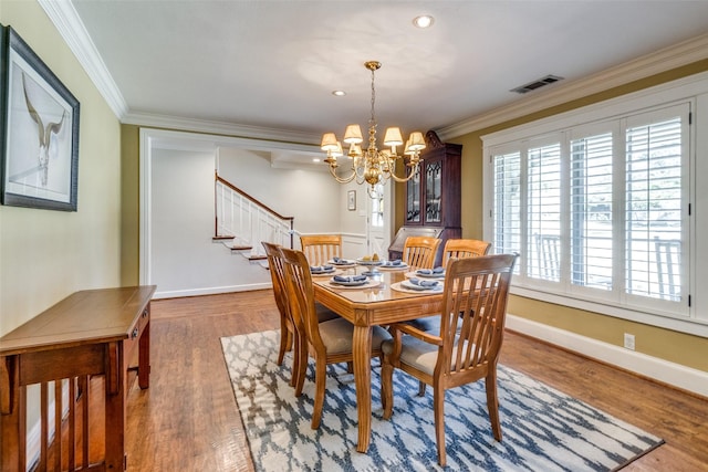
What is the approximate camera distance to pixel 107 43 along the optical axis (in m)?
2.46

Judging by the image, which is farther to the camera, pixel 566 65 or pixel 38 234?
pixel 566 65

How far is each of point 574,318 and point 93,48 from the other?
457cm

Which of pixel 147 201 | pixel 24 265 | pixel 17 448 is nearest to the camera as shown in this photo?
pixel 17 448

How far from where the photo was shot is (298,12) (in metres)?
2.08

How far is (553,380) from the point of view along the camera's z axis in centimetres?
263

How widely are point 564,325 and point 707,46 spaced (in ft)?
7.89

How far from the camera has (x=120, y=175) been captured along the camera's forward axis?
3.94 m

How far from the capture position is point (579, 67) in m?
2.83

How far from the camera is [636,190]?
2748mm

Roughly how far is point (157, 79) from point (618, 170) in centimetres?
404

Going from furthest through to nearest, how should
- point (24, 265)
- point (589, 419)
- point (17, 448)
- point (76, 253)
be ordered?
point (76, 253)
point (589, 419)
point (24, 265)
point (17, 448)

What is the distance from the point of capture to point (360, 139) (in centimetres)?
267

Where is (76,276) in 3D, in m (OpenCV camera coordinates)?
(-1.97, 0.29, 2.46)

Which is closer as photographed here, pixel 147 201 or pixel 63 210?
pixel 63 210

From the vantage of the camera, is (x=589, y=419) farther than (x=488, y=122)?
No

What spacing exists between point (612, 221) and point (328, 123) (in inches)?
125

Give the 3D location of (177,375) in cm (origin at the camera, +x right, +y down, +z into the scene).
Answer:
(-139, 110, 272)

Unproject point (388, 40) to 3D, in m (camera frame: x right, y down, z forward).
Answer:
(0.24, -1.35, 2.37)

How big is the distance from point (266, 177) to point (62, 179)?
5126 mm

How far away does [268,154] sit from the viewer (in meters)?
7.12

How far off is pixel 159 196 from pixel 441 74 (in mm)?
4624

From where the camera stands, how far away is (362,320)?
1758 millimetres
